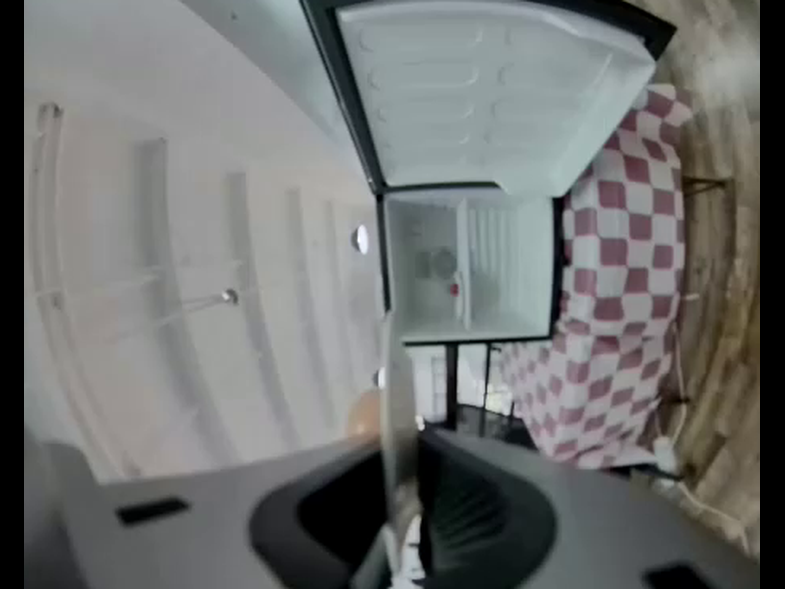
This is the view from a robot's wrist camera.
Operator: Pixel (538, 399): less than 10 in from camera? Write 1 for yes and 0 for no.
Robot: 0
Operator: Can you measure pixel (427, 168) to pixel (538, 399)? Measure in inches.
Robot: 30.5 in
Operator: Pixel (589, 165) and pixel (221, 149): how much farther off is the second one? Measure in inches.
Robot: 80.0 in
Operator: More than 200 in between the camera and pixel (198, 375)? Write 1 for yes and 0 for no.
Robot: 0
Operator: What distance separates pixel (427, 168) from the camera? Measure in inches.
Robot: 18.2 in
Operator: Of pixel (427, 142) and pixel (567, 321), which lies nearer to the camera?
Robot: pixel (427, 142)
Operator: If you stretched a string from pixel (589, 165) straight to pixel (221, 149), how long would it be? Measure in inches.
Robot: 141.4 in
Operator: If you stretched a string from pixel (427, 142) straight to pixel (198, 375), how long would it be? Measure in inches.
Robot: 118.4 in
